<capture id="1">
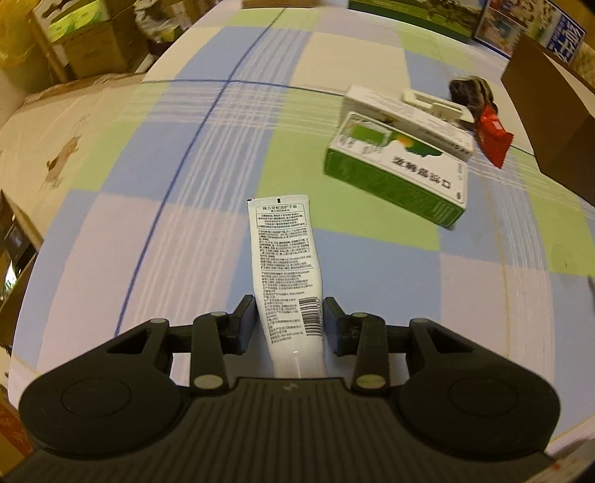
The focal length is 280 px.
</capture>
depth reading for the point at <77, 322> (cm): 16.0
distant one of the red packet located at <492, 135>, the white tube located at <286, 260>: red packet
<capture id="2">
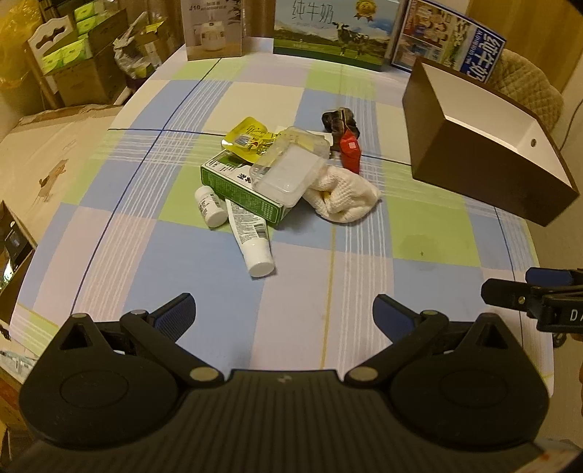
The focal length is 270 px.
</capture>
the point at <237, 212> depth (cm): 31.8
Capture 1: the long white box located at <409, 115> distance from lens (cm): 21.1
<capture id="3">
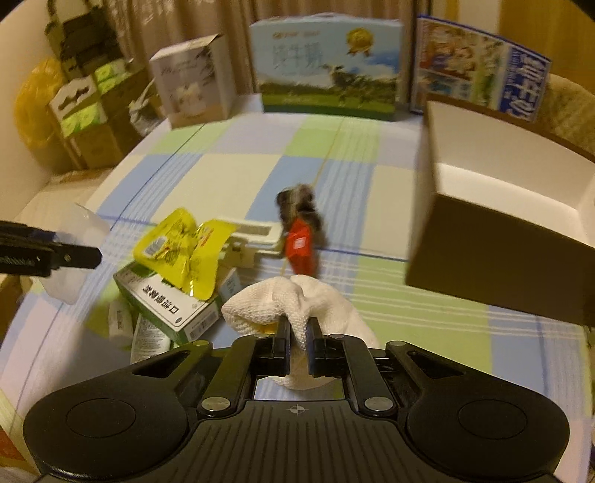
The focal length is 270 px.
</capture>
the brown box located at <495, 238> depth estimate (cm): 17.8
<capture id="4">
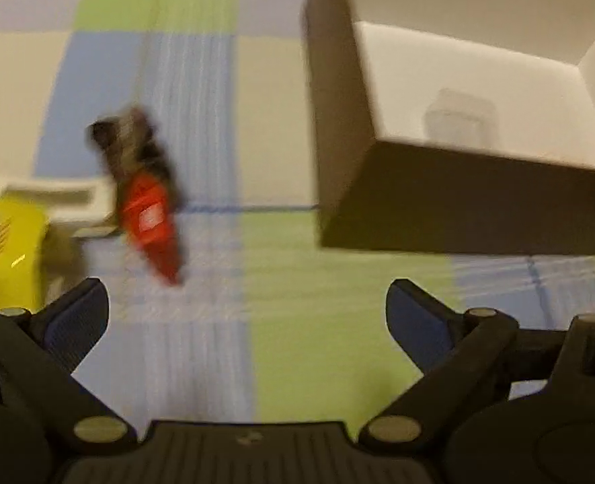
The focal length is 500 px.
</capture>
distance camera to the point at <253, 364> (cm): 29.3
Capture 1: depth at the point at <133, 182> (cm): 21.6
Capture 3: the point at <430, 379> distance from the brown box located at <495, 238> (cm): 17.4
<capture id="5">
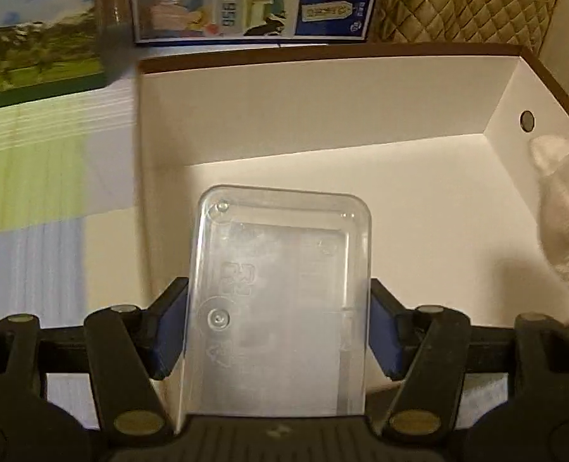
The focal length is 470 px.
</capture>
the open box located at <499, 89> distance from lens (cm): 41.3
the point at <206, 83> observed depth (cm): 33.3
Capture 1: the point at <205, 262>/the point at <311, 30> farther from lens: point at <311, 30>
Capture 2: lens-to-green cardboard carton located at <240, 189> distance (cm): 30.5
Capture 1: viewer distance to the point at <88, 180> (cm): 21.7
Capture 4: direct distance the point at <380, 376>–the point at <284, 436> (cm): 25.4
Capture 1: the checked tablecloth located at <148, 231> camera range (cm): 19.6
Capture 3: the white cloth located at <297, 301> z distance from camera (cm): 13.7
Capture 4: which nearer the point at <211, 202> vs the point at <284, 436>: point at <284, 436>
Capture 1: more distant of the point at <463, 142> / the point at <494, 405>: point at <463, 142>
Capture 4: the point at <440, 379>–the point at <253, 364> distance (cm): 22.5
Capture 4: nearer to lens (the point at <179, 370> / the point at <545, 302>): point at <179, 370>
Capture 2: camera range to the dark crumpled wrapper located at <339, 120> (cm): 36.8
